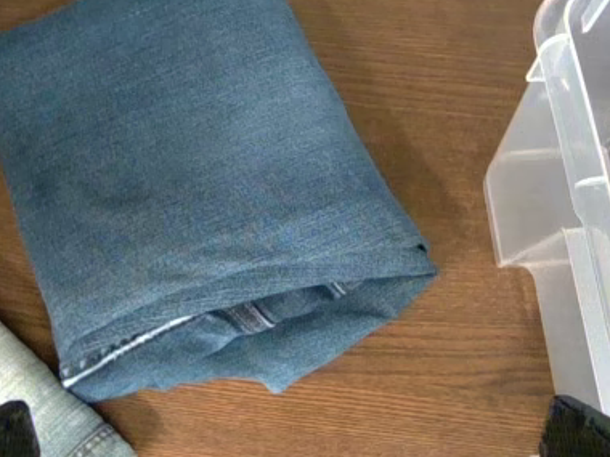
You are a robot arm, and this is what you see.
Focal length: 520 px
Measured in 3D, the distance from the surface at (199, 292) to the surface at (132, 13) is 175 millimeters.
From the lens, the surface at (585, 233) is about 181 millimeters away.
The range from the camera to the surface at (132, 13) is 305 millimeters.
